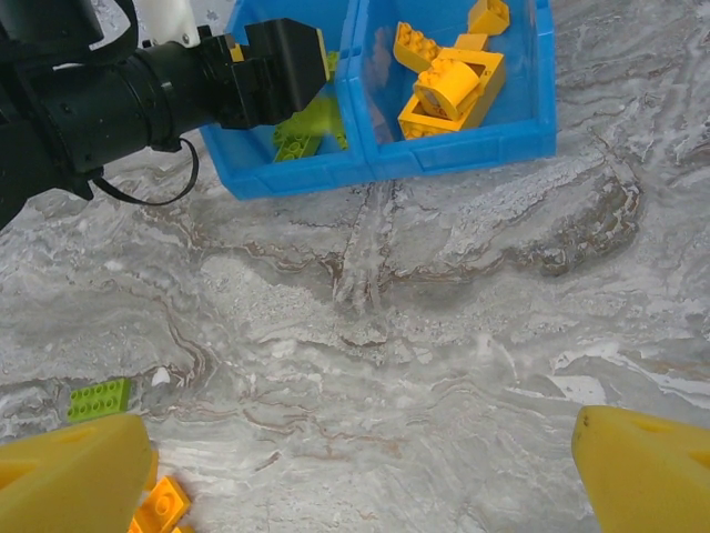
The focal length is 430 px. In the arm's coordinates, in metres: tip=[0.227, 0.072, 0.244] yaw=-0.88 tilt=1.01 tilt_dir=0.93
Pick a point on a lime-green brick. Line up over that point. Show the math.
Lime-green brick: pixel (100, 400)
Spot straight below the gripper: (488, 487)
Error right in the picture: about -0.351 m
Error up in the picture: about 0.085 m
Picture right, in the arm's axes = (cos(yaw), sin(yaw)) = (cos(-0.88), sin(-0.88)) = (0.637, -0.771)
Picture up, in the arm's axes = (-sin(yaw), cos(yaw)) = (0.771, 0.637)
Move = error right * picture right + error up * picture up = -0.351 * (0.637, -0.771) + 0.085 * (0.771, 0.637) = (-0.158, 0.325) m
New position = tip + move = (0.227, 0.072) + (-0.158, 0.325) = (0.069, 0.397) m
Length of the move = sqrt((-0.158)^2 + 0.325^2) = 0.361 m
Lined up before the move (within 0.02 m)? 0.361 >= 0.02, so no
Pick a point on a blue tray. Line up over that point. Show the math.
Blue tray: pixel (373, 86)
Spot straight below the gripper: (488, 487)
Error right in the picture: about -0.037 m
Error up in the picture: about 0.307 m
Picture right, in the arm's axes = (cos(yaw), sin(yaw)) = (cos(-0.88), sin(-0.88)) = (0.637, -0.771)
Picture up, in the arm's axes = (-sin(yaw), cos(yaw)) = (0.771, 0.637)
Move = error right * picture right + error up * picture up = -0.037 * (0.637, -0.771) + 0.307 * (0.771, 0.637) = (0.213, 0.224) m
New position = tip + move = (0.227, 0.072) + (0.213, 0.224) = (0.440, 0.296) m
Length of the move = sqrt(0.213^2 + 0.224^2) = 0.309 m
Lined up before the move (within 0.02 m)? 0.309 >= 0.02, so no
